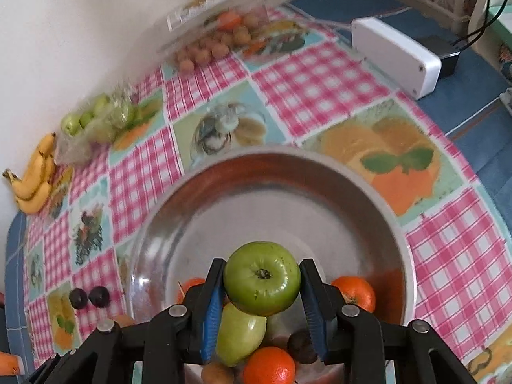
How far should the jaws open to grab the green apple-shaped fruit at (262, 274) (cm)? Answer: 3.4
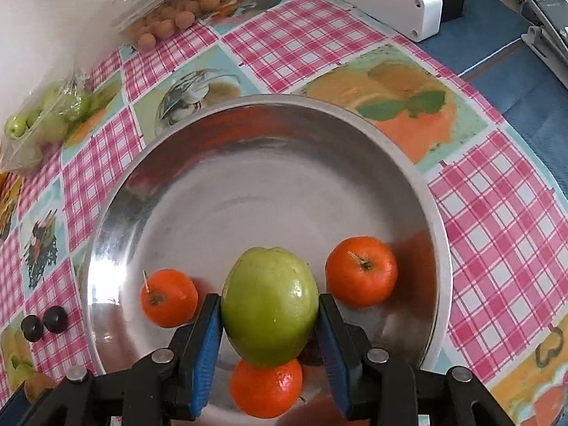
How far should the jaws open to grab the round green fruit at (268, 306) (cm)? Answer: 3.6
